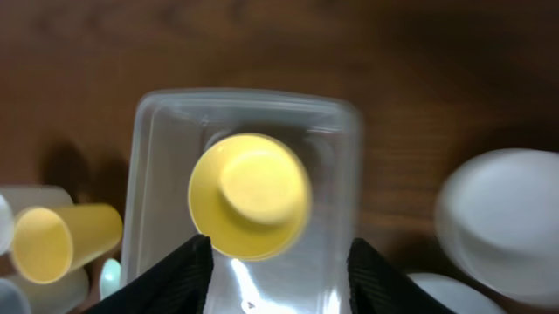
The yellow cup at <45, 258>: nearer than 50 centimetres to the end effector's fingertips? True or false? true
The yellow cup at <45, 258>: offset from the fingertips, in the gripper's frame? 24.9 centimetres left, 15.4 centimetres down, 15.4 centimetres forward
